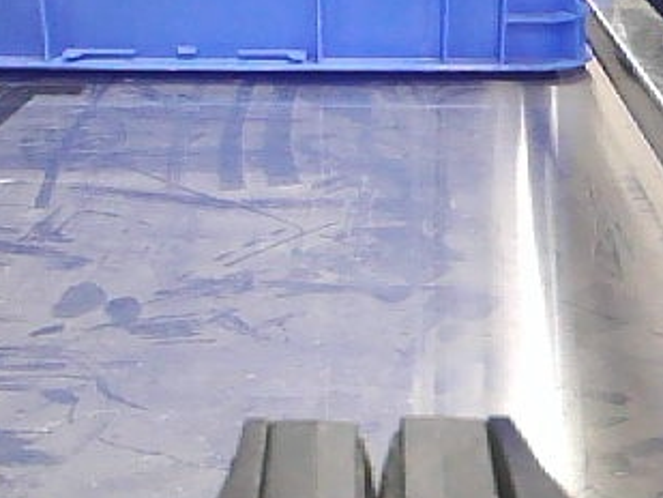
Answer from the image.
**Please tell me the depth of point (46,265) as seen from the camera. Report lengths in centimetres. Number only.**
35.4

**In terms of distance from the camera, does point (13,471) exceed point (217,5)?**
nope

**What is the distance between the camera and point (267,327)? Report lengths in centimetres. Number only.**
31.6

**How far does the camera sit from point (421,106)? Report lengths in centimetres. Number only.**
50.5

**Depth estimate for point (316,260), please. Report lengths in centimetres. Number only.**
35.6

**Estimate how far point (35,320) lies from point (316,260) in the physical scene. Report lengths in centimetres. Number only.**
9.1

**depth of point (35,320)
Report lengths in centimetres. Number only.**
32.0

